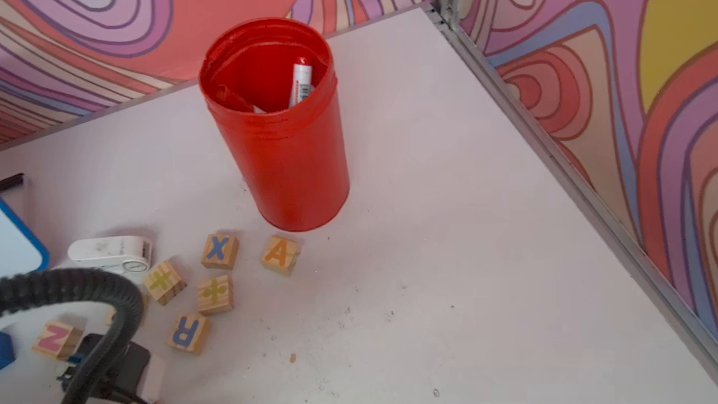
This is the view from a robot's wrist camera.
Give me the width of the red cup, please. Measure in cm. A rough figure will do. Digits only. Answer: 9
